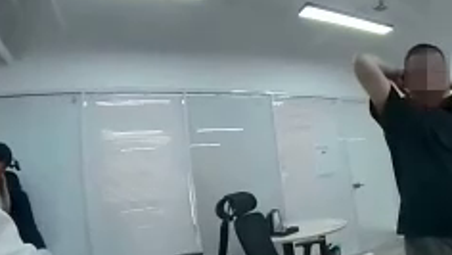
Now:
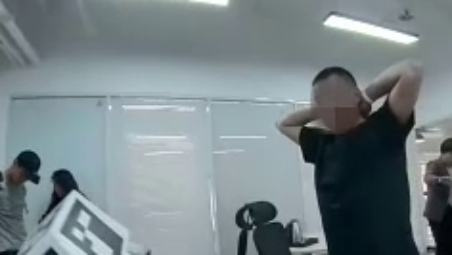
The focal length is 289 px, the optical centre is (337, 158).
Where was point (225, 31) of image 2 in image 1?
[199, 24]
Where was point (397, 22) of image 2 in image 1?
[371, 12]
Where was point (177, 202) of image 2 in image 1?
[156, 197]
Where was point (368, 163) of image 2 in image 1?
moved
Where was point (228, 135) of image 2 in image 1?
[205, 128]
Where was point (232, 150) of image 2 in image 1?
[210, 143]
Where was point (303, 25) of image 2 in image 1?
[278, 17]
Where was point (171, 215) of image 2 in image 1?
[150, 211]
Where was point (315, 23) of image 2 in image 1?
[290, 15]
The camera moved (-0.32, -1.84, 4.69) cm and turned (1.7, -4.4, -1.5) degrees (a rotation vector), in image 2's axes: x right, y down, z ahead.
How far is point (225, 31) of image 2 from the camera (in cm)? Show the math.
Match in image 1: (199, 24)
Lens distortion: too large to triangulate
Estimated depth ≈ 359.5 cm
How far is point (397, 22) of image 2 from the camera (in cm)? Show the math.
Match in image 1: (371, 12)
Lens distortion: too large to triangulate
Estimated depth ≈ 417.0 cm
